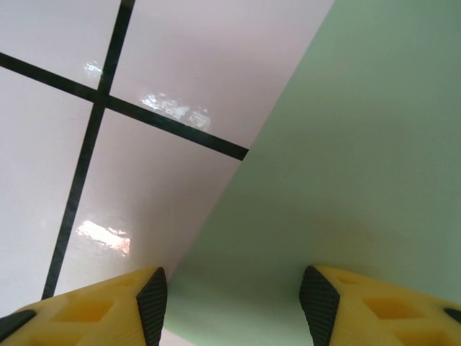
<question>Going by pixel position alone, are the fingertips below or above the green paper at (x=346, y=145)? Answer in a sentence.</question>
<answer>The fingertips appear below the green paper at (x=346, y=145) in the image.</answer>
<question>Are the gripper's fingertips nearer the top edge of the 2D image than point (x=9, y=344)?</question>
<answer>Yes.</answer>
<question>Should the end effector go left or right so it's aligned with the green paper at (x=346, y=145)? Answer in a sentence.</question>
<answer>For alignment with the green paper at (x=346, y=145), the direction of travel is right.</answer>
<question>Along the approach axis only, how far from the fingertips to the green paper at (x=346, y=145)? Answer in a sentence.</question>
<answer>Along where the gripper points, the separation between its tips and the green paper at (x=346, y=145) is 0.4 inches.</answer>
